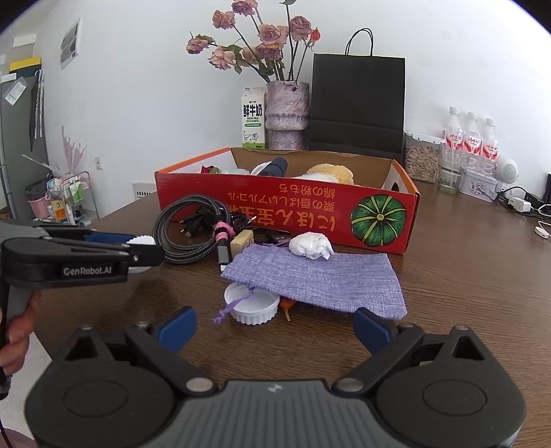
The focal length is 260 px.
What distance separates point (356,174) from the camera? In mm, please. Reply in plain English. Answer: From where the picture was taken, point (356,174) is about 442 mm away.
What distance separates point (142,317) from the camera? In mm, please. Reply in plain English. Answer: From where the picture was taken, point (142,317) is about 183 mm away.
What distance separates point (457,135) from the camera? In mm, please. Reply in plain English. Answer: From where the picture was taken, point (457,135) is about 520 mm away.
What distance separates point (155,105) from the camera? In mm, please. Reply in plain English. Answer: From where the picture was taken, point (155,105) is about 925 mm away.
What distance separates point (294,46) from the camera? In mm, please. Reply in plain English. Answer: From where the picture was taken, point (294,46) is about 523 mm away.
